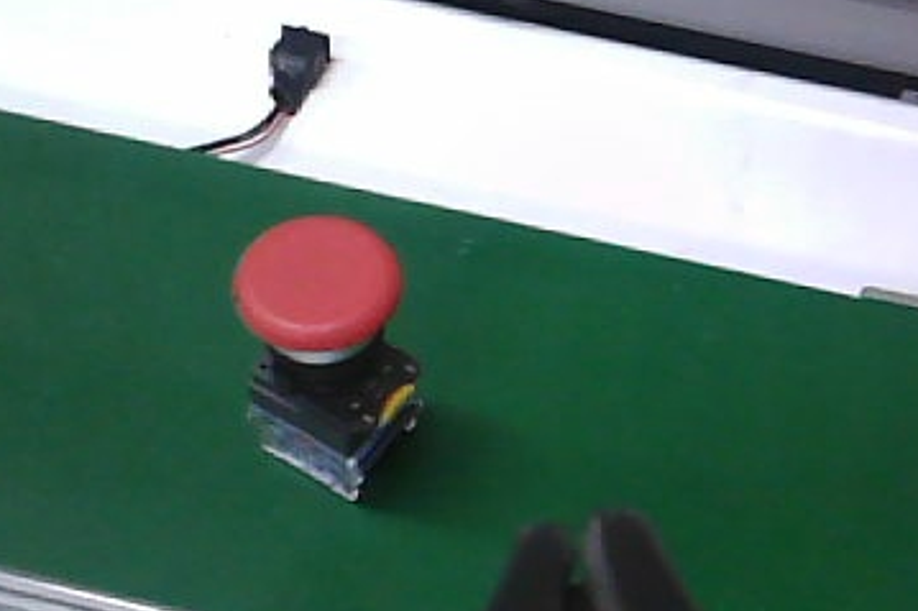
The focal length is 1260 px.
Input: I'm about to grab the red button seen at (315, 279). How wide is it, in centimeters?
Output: 3.8 centimeters
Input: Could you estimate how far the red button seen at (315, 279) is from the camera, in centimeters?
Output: 29.2 centimeters
